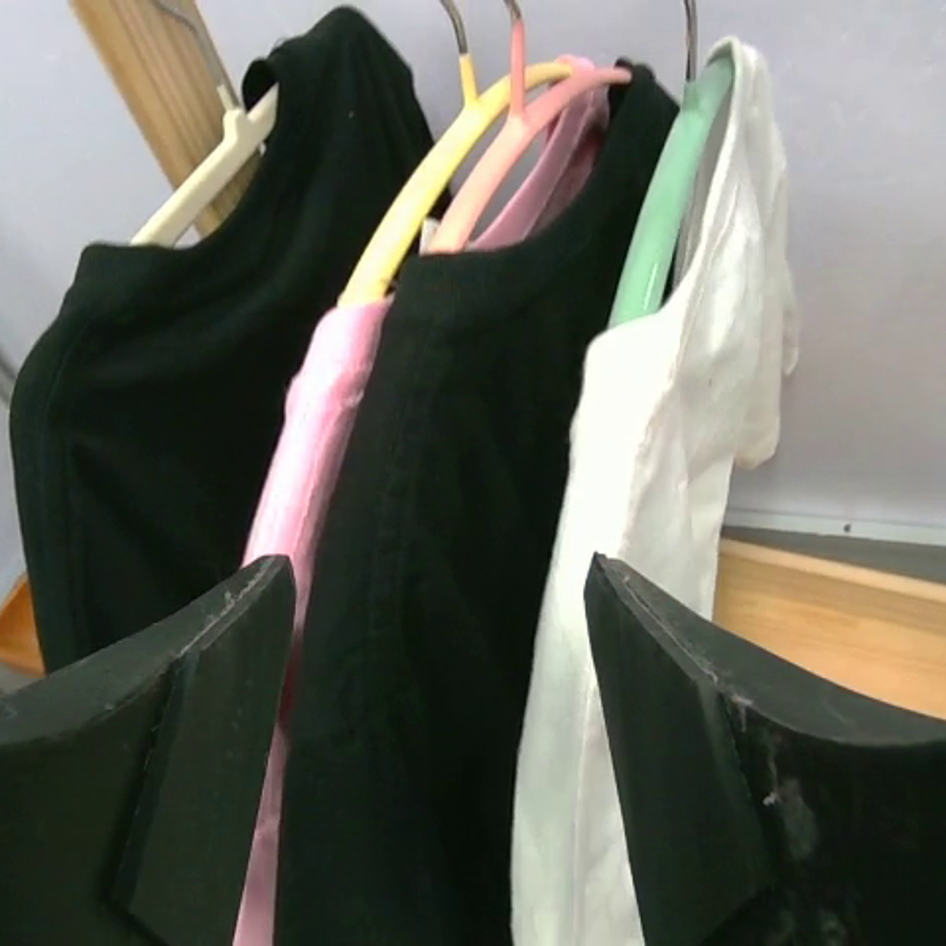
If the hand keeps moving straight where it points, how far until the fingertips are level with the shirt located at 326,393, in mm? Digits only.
68
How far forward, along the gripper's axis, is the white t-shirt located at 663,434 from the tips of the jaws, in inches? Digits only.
2.1
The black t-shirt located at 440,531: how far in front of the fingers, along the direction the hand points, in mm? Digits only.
44
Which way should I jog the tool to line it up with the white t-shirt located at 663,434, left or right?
right
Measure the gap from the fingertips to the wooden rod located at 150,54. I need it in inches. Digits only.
10.1
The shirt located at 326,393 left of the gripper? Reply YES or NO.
YES
